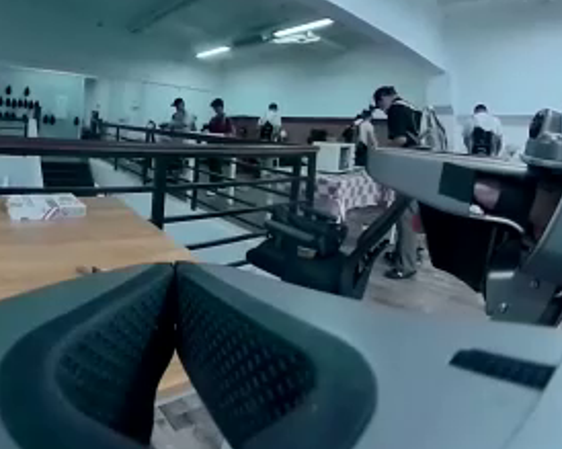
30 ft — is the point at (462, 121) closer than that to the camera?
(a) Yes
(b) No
a
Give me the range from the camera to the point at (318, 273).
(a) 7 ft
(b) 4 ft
a
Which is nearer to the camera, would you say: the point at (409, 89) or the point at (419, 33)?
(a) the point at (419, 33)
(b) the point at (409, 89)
a
